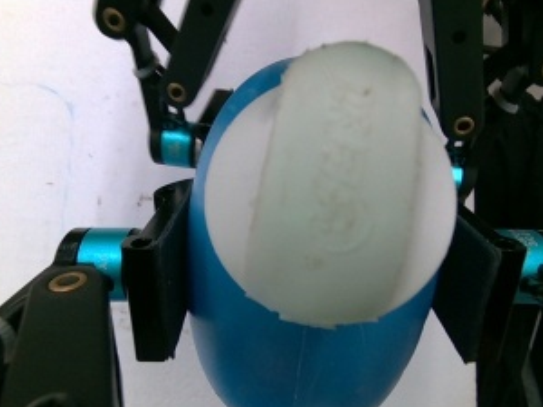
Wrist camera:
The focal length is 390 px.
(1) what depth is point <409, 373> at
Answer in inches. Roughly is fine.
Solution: 11in.
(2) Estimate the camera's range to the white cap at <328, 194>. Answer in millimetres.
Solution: 62mm.
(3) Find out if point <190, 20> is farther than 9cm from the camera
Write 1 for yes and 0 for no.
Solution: 1
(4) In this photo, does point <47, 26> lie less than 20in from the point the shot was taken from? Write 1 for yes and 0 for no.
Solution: 1
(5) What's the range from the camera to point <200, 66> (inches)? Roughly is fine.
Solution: 5in.
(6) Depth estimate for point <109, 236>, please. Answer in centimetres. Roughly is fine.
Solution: 9cm.
